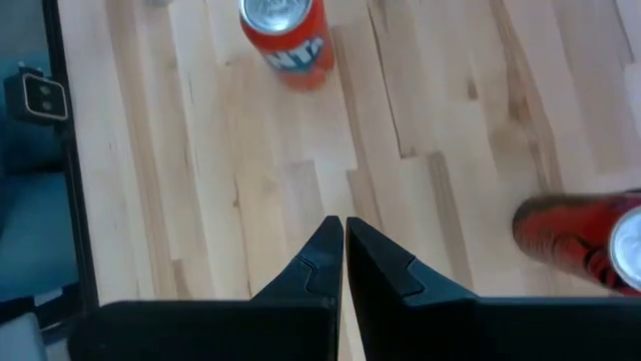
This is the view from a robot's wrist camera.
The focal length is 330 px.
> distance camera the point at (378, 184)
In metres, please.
0.333
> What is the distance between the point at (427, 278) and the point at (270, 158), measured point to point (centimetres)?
29.6
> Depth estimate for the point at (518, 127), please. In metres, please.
0.316
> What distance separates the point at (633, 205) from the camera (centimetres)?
19.4
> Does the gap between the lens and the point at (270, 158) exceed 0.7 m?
No
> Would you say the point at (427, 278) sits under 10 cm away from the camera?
Yes
